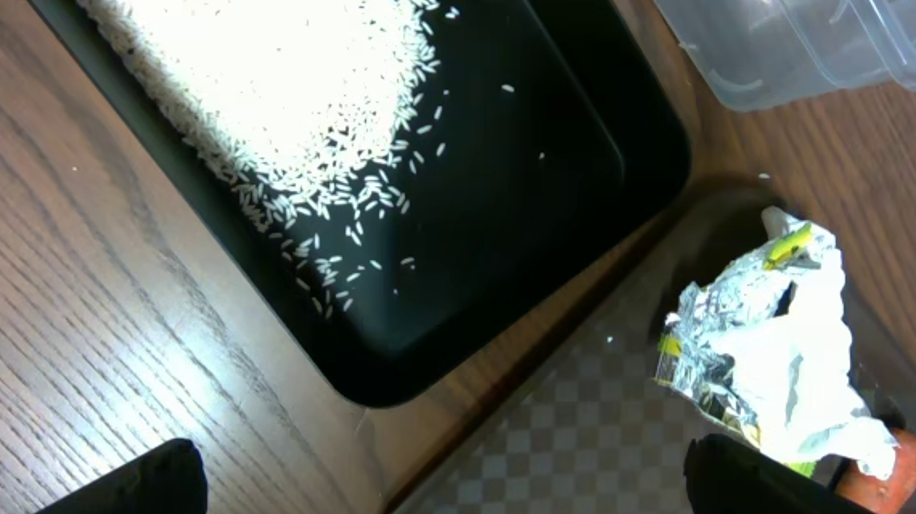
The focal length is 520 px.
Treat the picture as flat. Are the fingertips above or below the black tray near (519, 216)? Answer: below
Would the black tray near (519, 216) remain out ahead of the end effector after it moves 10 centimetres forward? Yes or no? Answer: yes
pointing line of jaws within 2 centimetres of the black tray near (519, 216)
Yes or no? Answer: no
